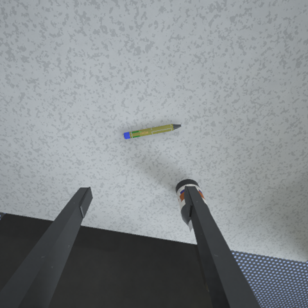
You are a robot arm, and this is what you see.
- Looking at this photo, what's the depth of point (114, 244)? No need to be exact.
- 24 in
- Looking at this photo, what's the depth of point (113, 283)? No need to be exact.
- 20 in
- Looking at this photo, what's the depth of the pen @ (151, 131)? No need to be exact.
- 10 in
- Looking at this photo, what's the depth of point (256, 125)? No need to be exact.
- 10 in
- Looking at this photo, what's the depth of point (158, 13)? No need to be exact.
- 8 in
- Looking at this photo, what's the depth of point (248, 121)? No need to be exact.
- 10 in
